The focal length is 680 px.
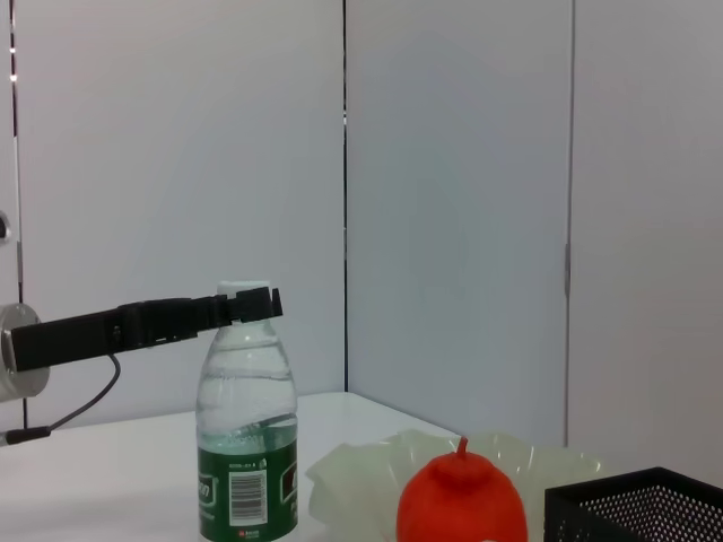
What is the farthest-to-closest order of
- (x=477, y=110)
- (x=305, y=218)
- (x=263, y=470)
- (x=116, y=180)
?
(x=305, y=218)
(x=116, y=180)
(x=477, y=110)
(x=263, y=470)

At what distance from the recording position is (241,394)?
15.92 inches

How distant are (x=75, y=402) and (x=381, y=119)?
0.490m

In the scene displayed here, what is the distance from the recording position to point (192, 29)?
81.4 cm

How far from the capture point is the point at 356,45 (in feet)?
2.925

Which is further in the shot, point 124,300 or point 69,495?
point 124,300

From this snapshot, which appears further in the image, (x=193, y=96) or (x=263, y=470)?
(x=193, y=96)

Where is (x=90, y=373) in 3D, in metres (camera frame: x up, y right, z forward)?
(-0.115, -0.318, 0.788)

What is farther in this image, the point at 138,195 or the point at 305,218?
the point at 305,218

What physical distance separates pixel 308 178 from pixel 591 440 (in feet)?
1.611

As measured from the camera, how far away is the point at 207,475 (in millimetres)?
403

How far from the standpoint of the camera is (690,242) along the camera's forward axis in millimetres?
510

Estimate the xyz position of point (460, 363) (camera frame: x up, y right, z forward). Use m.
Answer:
(-0.098, 0.099, 0.743)

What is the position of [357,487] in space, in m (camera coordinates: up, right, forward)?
(-0.154, -0.008, 0.493)

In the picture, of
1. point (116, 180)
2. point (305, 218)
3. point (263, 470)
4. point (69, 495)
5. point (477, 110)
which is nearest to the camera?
point (263, 470)

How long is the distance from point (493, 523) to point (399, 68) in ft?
1.828

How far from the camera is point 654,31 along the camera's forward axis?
0.527m

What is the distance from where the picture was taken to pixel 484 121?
0.692 m

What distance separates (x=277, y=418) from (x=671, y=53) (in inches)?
15.40

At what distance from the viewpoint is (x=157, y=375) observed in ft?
2.709

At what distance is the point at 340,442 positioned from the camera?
0.716m

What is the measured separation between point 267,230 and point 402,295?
197 millimetres

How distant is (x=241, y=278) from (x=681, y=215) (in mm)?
532
